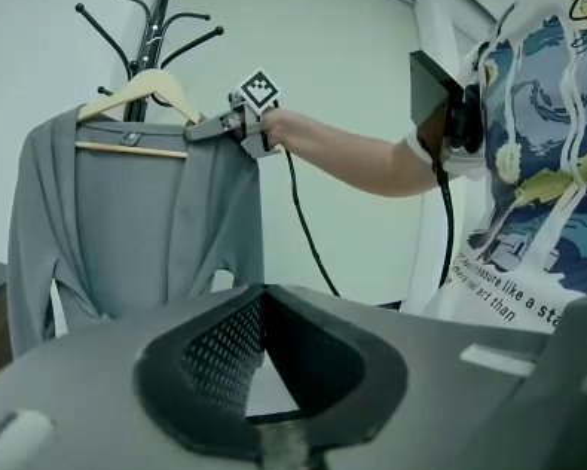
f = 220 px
Which is farther from the spot the photo was taken from, the garment located at (140,232) or the point at (403,54)?
a. the point at (403,54)
b. the garment located at (140,232)
a
Can you tell how far the point at (144,147) is from the camera?
a. 13.1 inches
b. 57.5 inches
c. 6.3 inches
d. 27.5 inches
a
How far from the camera would you say the point at (321,232) is?
a. 40.6 inches
b. 27.1 inches
a
From the point at (265,109), how far is the garment located at (140,232)?
a. 13.1 inches
b. 105.7 inches
c. 26.3 inches
d. 52.7 inches
a
Camera distance of the point at (173,18)?
a. 3.3 inches
b. 14.7 inches
c. 30.7 inches
d. 7.0 inches
b
At what distance from the camera does the point at (396,264) appear?
a. 75.6 inches
b. 48.5 inches
b
How far back from the lens is the point at (210,152)?
a. 29.6 inches
b. 14.8 inches
b
